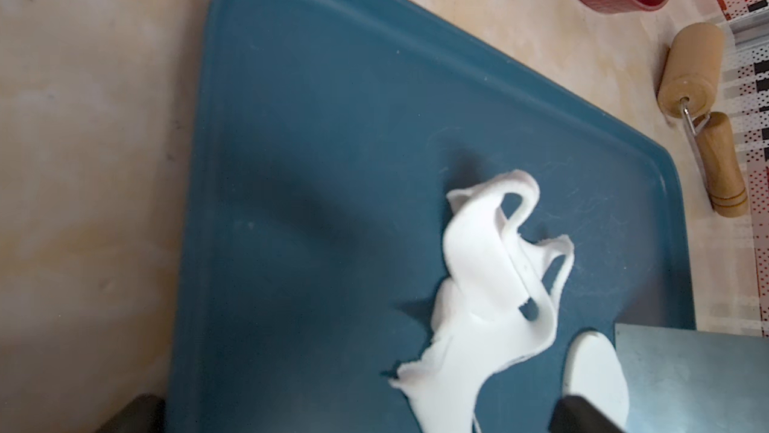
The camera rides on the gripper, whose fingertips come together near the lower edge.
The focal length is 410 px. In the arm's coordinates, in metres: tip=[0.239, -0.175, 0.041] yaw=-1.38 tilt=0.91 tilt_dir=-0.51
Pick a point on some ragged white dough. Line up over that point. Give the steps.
Ragged white dough: pixel (484, 334)
Spot straight below the gripper: (299, 395)
Offset right in the image ≈ 0.077 m
Offset up in the image ≈ 0.010 m
Image right, in the arm's axes = (cos(yaw), sin(yaw)) = (cos(-1.38), sin(-1.38)) = (0.190, -0.982)
Image up, in the arm's axes = (-sin(yaw), cos(yaw)) = (0.982, 0.190)
Move = offset right × image right + offset up × image up = 0.077 × (0.190, -0.982) + 0.010 × (0.982, 0.190) = (0.024, -0.074) m
New position = tip + move = (0.239, -0.175) + (0.024, -0.074) = (0.263, -0.249) m
Length of the move = √(0.024² + (-0.074)²) = 0.078 m
Already lined up (within 0.02 m)? 0.078 ≥ 0.02, so no
